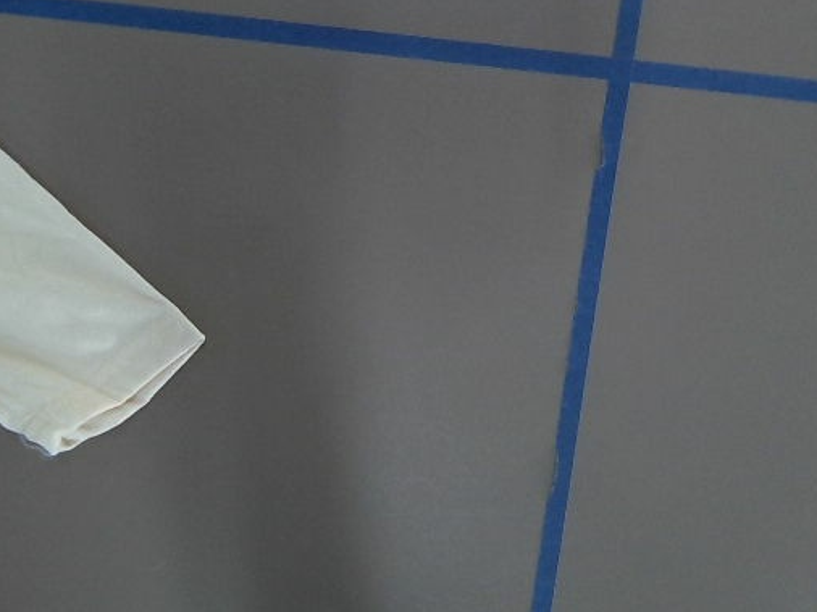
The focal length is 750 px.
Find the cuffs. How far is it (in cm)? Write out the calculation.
Location: (91, 375)
Endpoints: (32, 441), (198, 332)
Size in pixels = √((198 - 32)² + (441 - 332)²) = 199 px
Actual size ≈ 9.5 cm
Depth = focal length × actual size / size in pixels = 750 × 9.5 / 199 = 35.8 cm
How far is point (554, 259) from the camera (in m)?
0.351
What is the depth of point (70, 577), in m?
0.375
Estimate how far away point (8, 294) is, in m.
0.353
